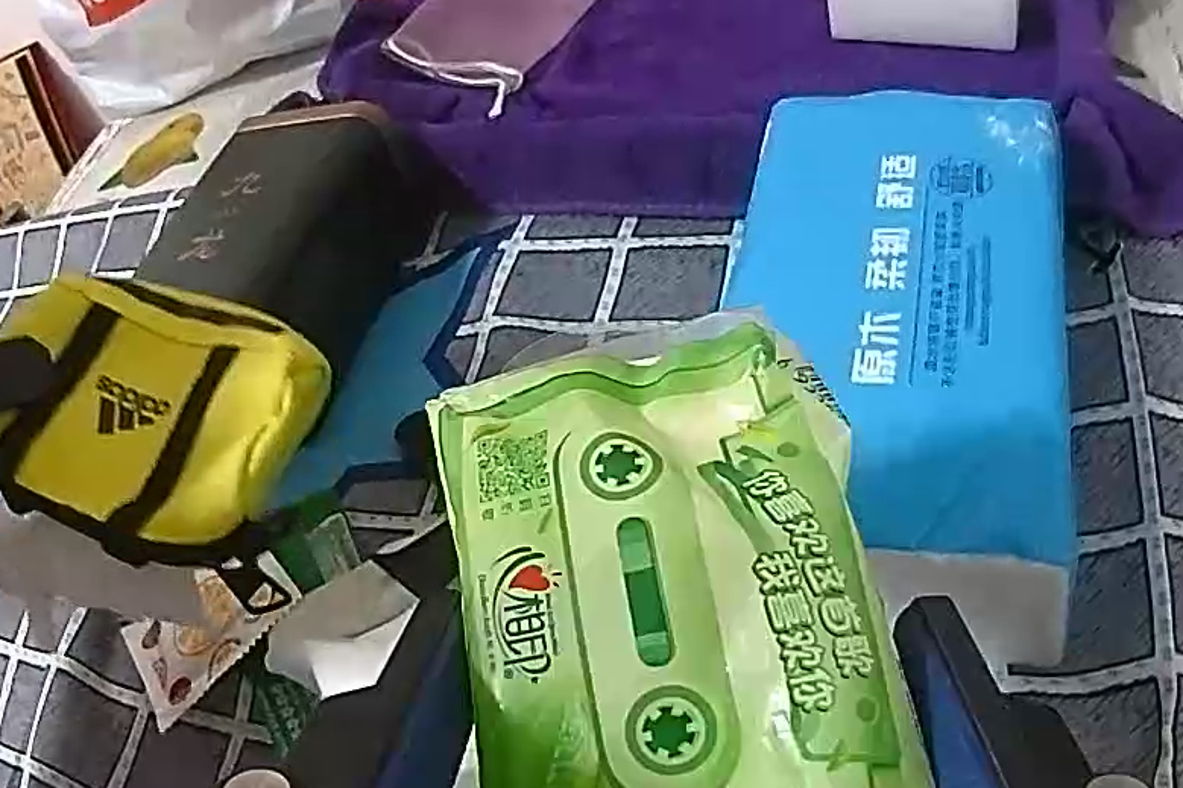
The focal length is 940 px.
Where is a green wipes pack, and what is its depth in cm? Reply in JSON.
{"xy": [697, 731], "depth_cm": 9.4}
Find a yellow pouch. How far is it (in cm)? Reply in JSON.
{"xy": [166, 428], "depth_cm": 21.9}
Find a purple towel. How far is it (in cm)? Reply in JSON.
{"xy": [731, 38], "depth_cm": 40.8}
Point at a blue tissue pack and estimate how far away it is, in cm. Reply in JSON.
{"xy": [899, 251], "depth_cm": 22.3}
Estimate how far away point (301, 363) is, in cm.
23.3
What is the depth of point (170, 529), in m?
0.21
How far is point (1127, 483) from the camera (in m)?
0.23
